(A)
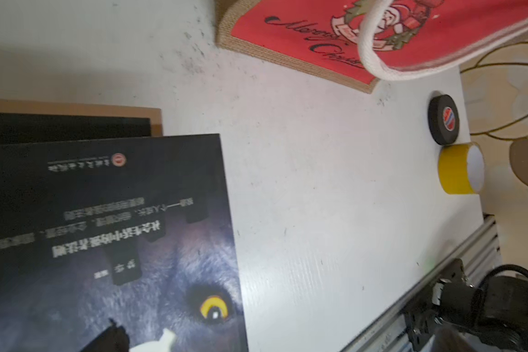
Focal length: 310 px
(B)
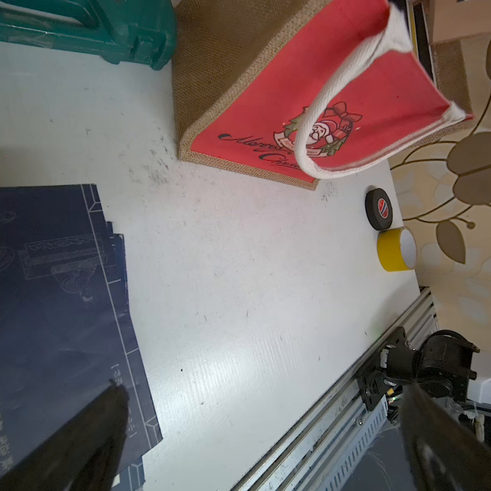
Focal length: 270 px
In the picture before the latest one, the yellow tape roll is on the right.
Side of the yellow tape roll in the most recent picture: right.
